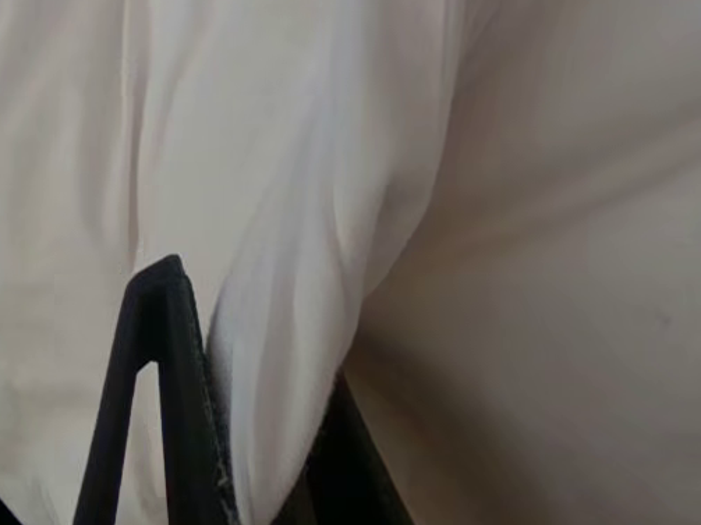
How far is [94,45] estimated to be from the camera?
33.4cm

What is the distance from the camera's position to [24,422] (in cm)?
39.4

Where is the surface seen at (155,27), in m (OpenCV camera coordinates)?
(-0.071, -0.085, 0.325)

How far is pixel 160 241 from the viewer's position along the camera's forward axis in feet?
1.044

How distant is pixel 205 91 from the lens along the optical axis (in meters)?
0.314

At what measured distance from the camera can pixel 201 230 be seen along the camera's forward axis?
30.8 centimetres

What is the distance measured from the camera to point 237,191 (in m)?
0.302

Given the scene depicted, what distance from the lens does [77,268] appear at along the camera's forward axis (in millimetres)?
339

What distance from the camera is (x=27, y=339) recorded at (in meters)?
0.365

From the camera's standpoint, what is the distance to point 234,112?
0.308m

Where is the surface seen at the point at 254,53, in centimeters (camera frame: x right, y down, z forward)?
(-3.4, -6.9, 30.7)
